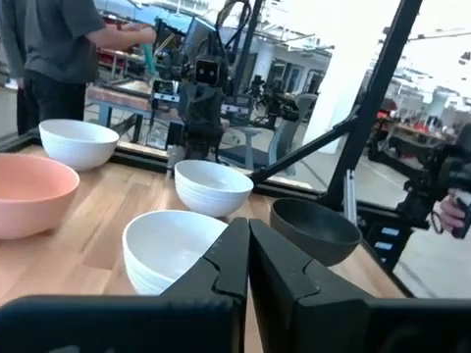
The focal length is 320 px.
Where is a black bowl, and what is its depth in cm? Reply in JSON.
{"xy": [314, 226], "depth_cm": 58.7}
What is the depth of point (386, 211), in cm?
85.8
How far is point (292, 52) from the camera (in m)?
4.06
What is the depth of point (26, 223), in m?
0.37
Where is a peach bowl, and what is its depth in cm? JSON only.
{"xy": [9, 190], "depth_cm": 45.6}
